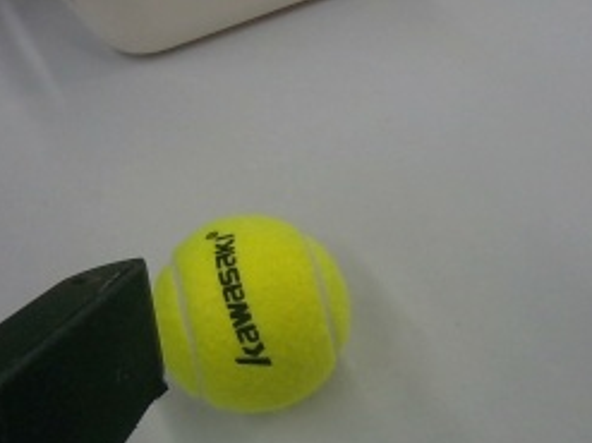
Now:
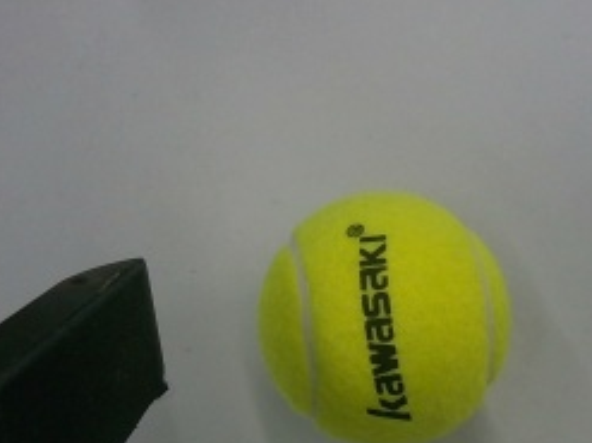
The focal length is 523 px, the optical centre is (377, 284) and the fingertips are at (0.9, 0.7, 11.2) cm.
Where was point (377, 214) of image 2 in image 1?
[228, 223]
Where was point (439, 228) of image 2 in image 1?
[274, 227]
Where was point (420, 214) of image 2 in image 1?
[260, 220]
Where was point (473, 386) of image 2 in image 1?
[315, 333]
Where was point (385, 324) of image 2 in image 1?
[237, 288]
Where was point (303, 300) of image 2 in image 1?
[178, 288]
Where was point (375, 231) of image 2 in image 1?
[225, 232]
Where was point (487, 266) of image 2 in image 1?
[317, 251]
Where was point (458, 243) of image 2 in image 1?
[289, 234]
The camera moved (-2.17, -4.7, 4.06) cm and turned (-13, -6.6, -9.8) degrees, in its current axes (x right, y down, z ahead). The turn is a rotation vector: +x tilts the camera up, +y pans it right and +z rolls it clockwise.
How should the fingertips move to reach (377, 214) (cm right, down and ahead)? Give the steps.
Match in image 1: (228, 223)
Lens distortion: small
With the camera's turn undone = (228, 223) rotated by (13, 6.6, 9.8) degrees = (308, 80)
Disparity in y = 80 - 214 = -134 px
Pixels from centre = 80 - 284 = -204 px
Depth = (focal length * move down - pixels from centre * move ahead) / disparity = (523 * (-4.7) - (-204) * 4.06) / (-134) = (-2458.1 - (-828.24)) / (-134) = -1629.86 / (-134) = 12.2 cm
Right of the camera = (x - centre x) * depth / focal length = (377 - 377) * 12.2 / 523 = 0.0 cm
Down from the camera = (y - centre y) * depth / focal length = (214 - 284) * 12.2 / 523 = -1.6 cm
From the fingertips = (right, down, depth) - fingertips = (0.0, -1.6, 12.2) - (0.9, 0.7, 11.2) = (-0.9, -2.3, 1.0) cm
Would the fingertips close on that exact spot? no
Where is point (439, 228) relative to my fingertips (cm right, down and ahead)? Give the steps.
Match in image 1: (274, 227)
Lens distortion: small
With the camera's turn undone = (274, 227) rotated by (13, 6.6, 9.8) degrees = (353, 91)
Disparity in y = 91 - 228 = -137 px
Pixels from centre = 91 - 284 = -193 px
Depth = (focal length * move down - pixels from centre * move ahead) / disparity = (523 * (-4.7) - (-193) * 4.06) / (-137) = (-2458.1 - (-783.58)) / (-137) = -1674.52 / (-137) = 12.2 cm
Right of the camera = (x - centre x) * depth / focal length = (439 - 377) * 12.2 / 523 = 1.4 cm
Down from the camera = (y - centre y) * depth / focal length = (228 - 284) * 12.2 / 523 = -1.3 cm
From the fingertips = (right, down, depth) - fingertips = (1.4, -1.3, 12.2) - (0.9, 0.7, 11.2) = (0.5, -2.0, 1.0) cm
Would the fingertips close on that exact spot? no
